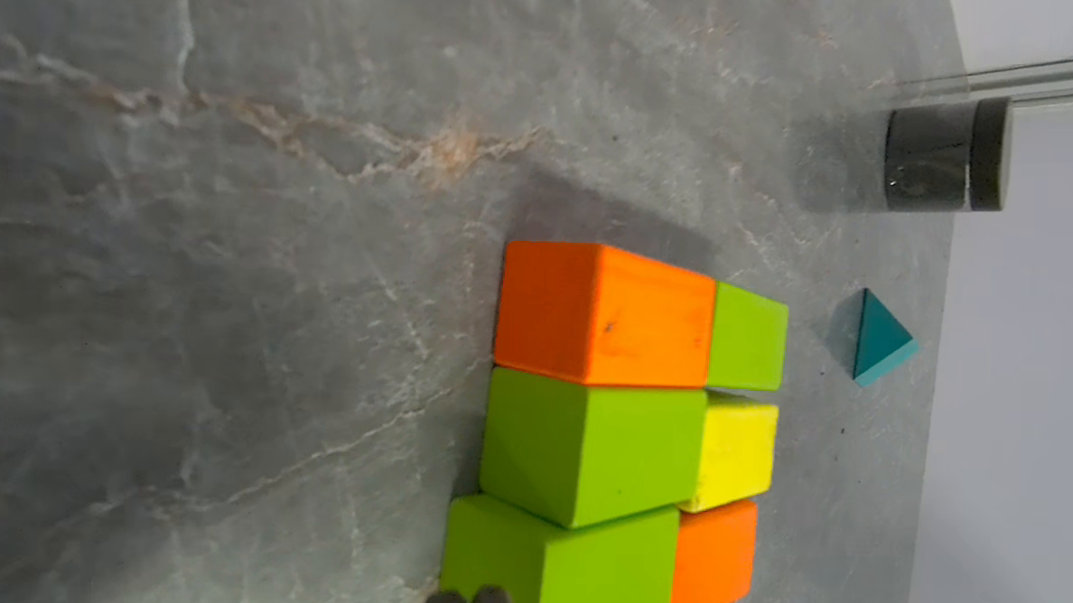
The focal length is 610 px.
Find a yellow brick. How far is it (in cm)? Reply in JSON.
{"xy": [740, 436], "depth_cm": 19.1}
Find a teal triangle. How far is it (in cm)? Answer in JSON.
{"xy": [884, 342], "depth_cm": 38.5}
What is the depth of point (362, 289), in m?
0.127
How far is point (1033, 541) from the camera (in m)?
0.553
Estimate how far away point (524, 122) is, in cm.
15.9
